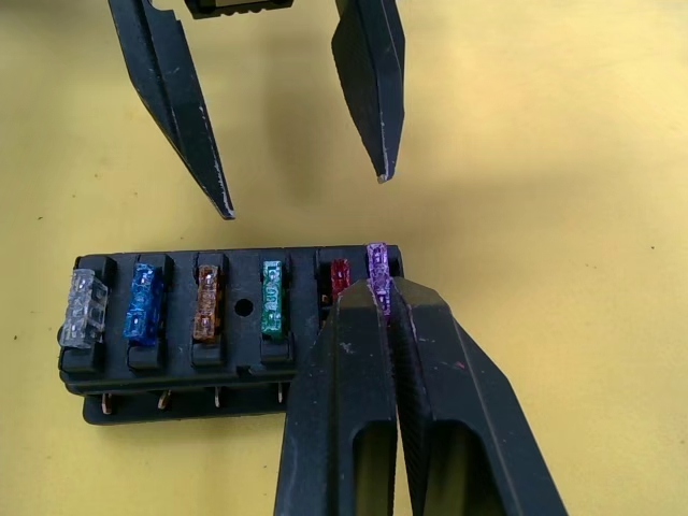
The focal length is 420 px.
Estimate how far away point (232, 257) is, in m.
0.120
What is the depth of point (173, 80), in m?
0.106
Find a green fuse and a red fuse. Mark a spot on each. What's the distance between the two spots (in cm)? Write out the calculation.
Green fuse: at (271, 321), depth ≈ 10.5 cm
Red fuse: at (340, 273), depth ≈ 11.6 cm
Offset in the image plane ≈ 2.1 cm
Depth offset = 11.6 − 10.5 = 1.1 cm
Total distance = √(offset in the image plane² + depth offset²) = √(2.1² + 1.1²) = 2.4 cm
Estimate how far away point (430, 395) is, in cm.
6.1
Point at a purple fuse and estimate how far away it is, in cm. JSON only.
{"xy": [378, 268], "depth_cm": 10.7}
